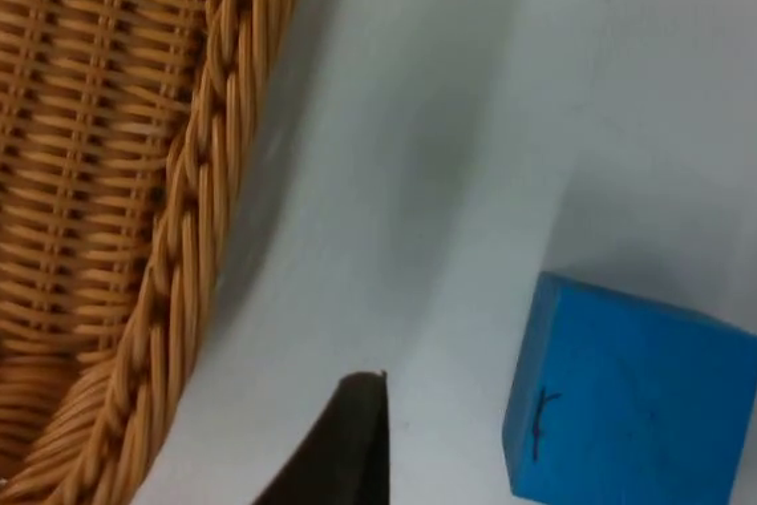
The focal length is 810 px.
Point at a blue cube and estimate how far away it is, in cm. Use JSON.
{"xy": [632, 395], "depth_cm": 18.7}
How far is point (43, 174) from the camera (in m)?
0.233
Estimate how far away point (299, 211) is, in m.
0.241
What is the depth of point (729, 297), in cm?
23.3
